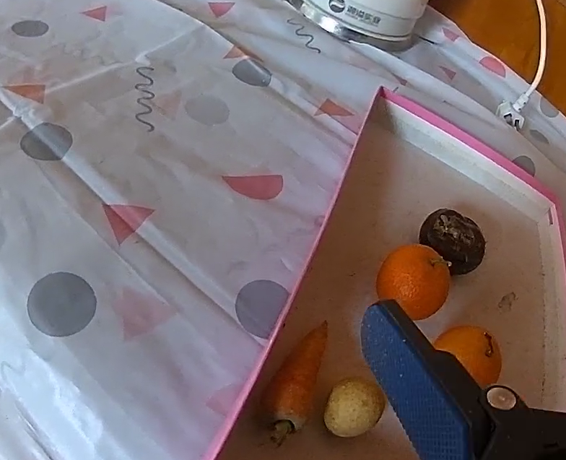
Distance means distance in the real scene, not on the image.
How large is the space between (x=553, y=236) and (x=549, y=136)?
23.4 cm

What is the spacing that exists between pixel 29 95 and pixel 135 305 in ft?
0.531

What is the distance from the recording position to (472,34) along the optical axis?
1.679 feet

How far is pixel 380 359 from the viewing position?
0.111 meters

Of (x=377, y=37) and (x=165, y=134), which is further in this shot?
(x=377, y=37)

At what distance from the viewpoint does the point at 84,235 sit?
0.658 ft

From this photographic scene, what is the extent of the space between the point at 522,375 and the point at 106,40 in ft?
1.271

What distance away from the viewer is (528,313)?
0.277 metres

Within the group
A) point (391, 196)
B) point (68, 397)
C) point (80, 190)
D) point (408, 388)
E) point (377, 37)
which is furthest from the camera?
point (377, 37)

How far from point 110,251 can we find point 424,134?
0.255 metres

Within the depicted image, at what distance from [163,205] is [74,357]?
9.6cm

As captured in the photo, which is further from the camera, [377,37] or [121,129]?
[377,37]

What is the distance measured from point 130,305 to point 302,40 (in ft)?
1.010

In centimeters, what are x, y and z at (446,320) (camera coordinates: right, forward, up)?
(9.8, 24.7, -5.5)

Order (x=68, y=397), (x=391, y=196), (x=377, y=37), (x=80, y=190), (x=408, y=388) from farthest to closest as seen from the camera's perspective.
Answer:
(x=377, y=37) > (x=391, y=196) > (x=80, y=190) > (x=68, y=397) > (x=408, y=388)

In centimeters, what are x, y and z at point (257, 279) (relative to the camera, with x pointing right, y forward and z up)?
(-1.2, 22.3, -2.5)

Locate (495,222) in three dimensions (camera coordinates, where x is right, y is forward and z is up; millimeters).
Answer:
(170, 323, 1)

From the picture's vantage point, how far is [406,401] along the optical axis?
0.095 metres

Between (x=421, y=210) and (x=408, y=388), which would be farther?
(x=421, y=210)

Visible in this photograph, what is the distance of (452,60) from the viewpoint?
50.6 centimetres

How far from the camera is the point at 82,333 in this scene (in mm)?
174

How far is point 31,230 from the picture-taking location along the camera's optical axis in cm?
19.1

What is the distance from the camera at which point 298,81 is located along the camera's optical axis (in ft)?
1.145
